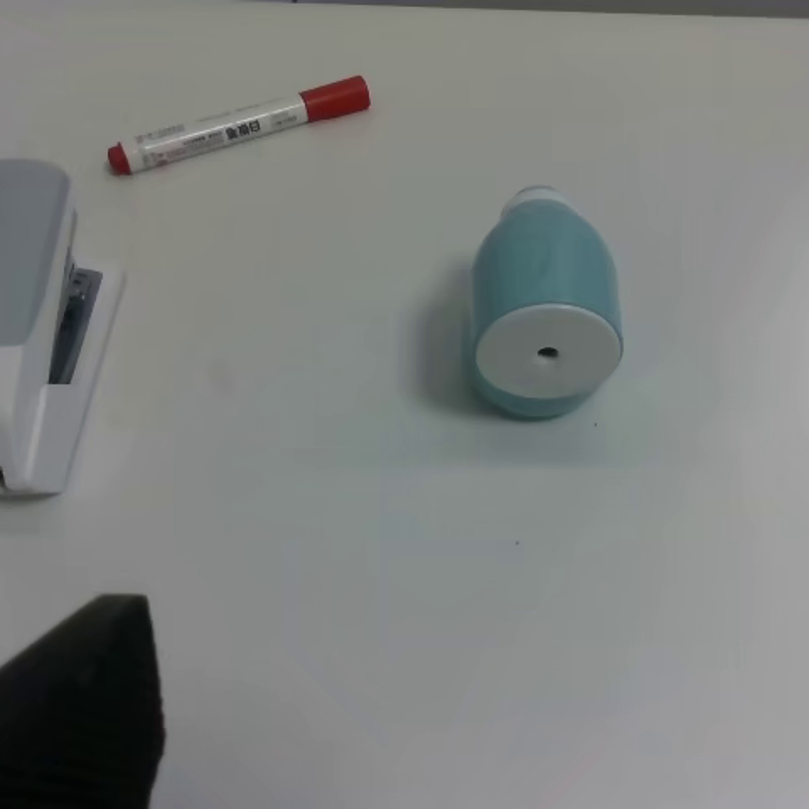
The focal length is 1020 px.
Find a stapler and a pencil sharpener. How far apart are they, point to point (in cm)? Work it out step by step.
Stapler: pixel (17, 321), depth ≈ 40.2 cm
Pencil sharpener: pixel (545, 324), depth ≈ 40.0 cm
Difference across the image ≈ 20.5 cm
Depth difference = 40.2 − 40.0 = 0.2 cm
Distance = √(difference across the image² + depth difference²) = √(20.5² + 0.2²) = 20.5 cm
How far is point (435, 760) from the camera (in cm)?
37.5
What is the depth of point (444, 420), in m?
0.47
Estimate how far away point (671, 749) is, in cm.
38.3
